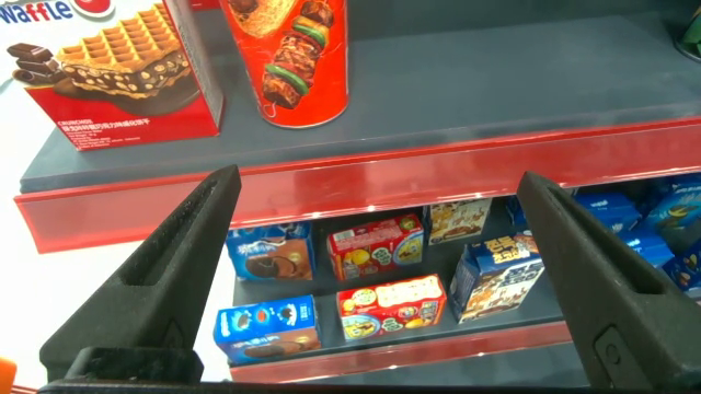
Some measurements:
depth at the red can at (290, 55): 190 mm
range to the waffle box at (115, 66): 182 mm
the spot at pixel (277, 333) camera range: 437 mm
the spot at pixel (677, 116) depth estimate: 232 mm
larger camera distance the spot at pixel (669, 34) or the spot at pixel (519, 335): the spot at pixel (519, 335)
